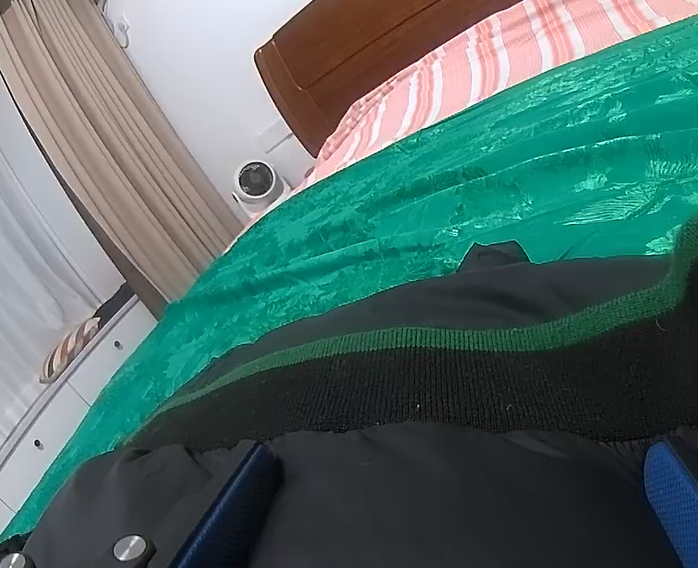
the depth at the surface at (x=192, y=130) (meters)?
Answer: About 2.21 m.
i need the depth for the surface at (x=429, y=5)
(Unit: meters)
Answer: About 1.38 m.
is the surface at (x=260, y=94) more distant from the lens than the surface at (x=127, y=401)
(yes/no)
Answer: Yes.
